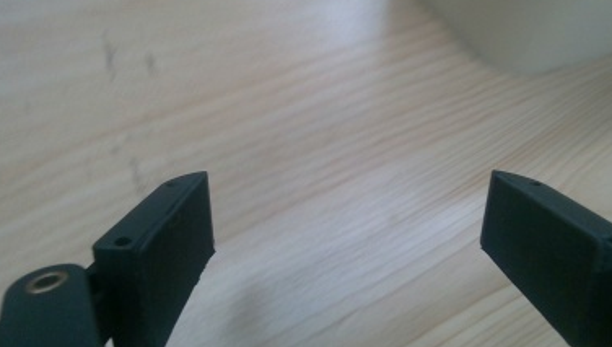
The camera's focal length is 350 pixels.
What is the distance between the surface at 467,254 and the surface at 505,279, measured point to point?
1.7cm
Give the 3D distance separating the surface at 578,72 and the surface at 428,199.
13.6cm
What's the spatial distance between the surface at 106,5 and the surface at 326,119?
17.2cm
